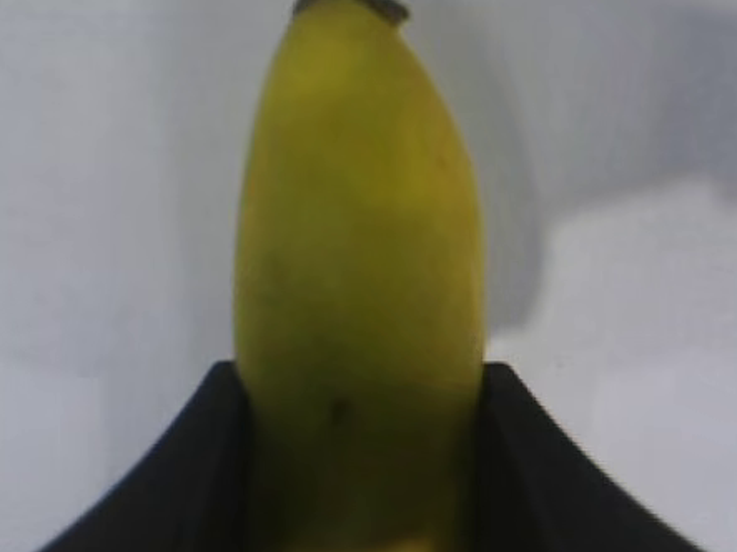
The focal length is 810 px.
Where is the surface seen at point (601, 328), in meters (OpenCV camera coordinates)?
(0.038, 0.008, 0.133)

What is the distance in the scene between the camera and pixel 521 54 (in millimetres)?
116

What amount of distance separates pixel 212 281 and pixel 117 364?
23 millimetres

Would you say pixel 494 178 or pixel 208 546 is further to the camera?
pixel 494 178

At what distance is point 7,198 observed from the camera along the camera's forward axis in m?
0.126

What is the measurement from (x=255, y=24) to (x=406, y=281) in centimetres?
4.9

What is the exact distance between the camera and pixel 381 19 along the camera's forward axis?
0.096 m

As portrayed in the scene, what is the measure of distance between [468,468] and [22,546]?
0.308ft

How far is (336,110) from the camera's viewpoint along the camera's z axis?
0.291 feet

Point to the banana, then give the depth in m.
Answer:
(358, 280), 0.088 m

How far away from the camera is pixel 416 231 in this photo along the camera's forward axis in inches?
3.53

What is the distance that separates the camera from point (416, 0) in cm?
11.3

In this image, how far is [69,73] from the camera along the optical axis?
11.8cm

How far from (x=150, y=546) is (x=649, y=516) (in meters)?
0.046

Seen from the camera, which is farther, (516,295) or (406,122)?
(516,295)

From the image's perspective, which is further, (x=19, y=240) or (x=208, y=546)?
(x=19, y=240)

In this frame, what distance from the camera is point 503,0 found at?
11.3 centimetres

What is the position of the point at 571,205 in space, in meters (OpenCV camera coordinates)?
(0.031, -0.011, 0.125)
